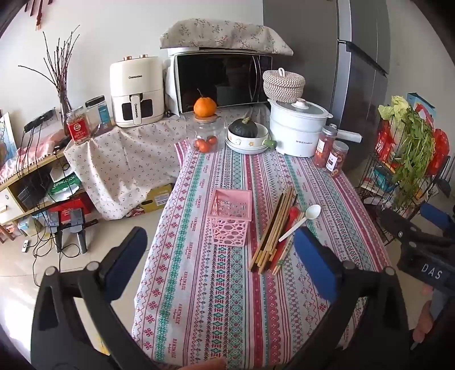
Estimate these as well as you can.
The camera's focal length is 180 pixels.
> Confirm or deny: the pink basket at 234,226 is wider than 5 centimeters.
yes
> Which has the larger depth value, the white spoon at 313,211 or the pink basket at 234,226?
That would be the white spoon.
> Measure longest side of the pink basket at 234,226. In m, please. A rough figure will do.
0.12 meters or so.
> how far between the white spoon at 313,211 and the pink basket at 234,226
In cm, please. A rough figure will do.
That's roughly 24 centimeters.
